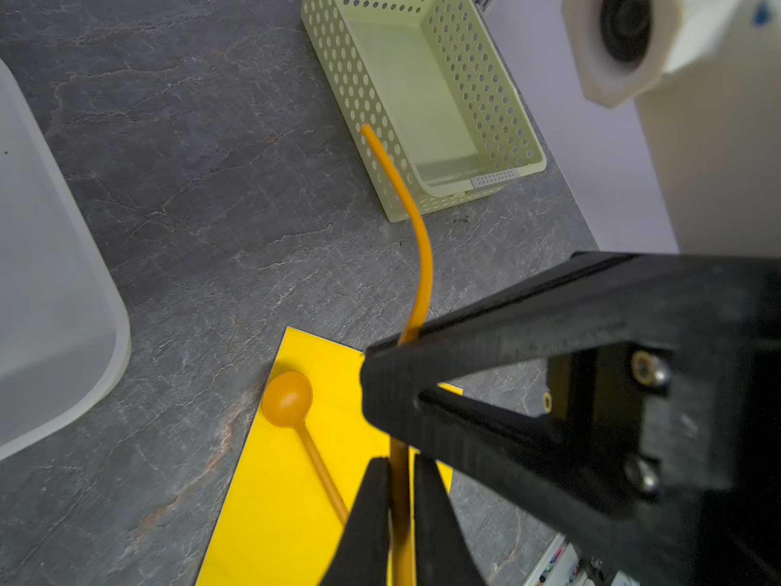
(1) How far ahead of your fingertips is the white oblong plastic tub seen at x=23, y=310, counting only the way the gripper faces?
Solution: About 135 mm.
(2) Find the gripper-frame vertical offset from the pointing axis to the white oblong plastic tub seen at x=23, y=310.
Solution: Down by 25 mm.
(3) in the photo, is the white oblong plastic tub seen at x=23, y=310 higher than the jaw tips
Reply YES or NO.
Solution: YES.
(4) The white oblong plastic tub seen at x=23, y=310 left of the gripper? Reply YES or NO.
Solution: YES
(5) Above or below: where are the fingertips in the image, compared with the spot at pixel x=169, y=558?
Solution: Above.
